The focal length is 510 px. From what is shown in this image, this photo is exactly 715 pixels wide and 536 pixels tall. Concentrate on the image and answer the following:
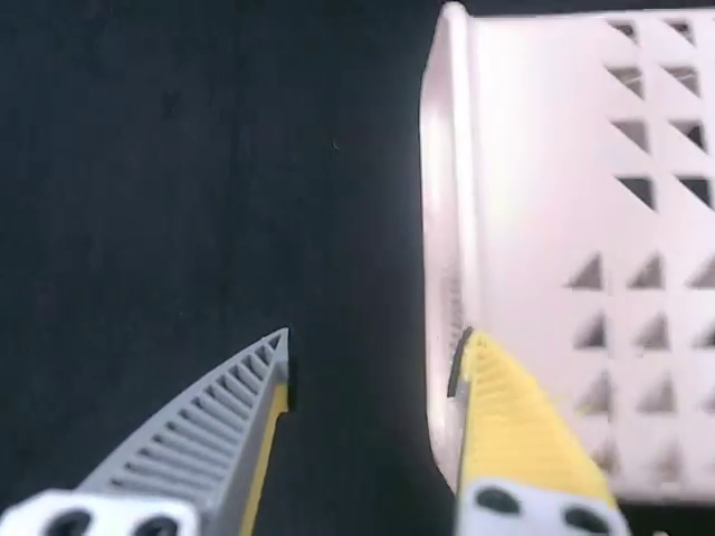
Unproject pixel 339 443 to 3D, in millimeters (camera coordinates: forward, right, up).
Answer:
(203, -2, -73)

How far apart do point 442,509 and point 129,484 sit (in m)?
0.151

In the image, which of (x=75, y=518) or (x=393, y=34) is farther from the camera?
(x=393, y=34)

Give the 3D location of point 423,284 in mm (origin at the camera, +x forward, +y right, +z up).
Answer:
(208, 33, -9)

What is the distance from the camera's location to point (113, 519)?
0.070 m

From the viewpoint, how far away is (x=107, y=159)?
21.6 cm

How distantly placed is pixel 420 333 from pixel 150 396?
113 millimetres

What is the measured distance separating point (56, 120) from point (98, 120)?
2.1 centimetres

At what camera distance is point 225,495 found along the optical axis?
81 mm

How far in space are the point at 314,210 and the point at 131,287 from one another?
0.082m

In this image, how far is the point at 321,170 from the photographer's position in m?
0.214

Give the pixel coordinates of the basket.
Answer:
[581, 166]

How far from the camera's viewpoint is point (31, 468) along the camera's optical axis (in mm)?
211

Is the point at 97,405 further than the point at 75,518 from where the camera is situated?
Yes

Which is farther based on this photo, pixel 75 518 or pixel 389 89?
pixel 389 89

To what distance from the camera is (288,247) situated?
20.9 centimetres

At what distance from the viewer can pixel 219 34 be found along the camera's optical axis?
8.61 inches

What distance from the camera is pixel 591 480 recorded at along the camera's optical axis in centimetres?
8.2
